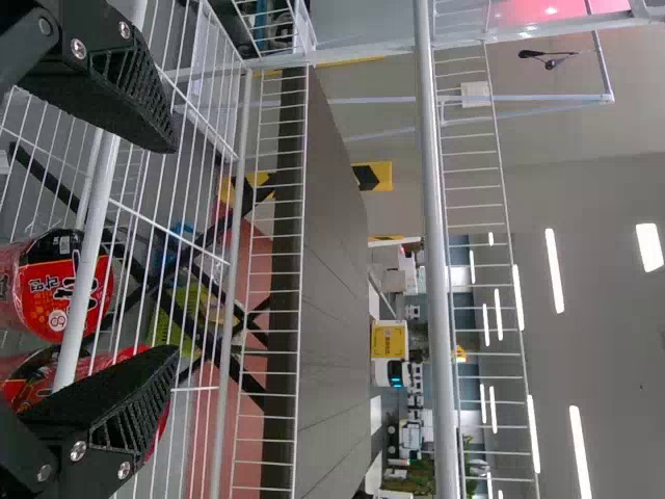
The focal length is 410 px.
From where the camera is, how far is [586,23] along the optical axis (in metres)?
0.575

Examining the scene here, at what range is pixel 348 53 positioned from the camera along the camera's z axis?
0.642 meters

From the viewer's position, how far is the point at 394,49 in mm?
632
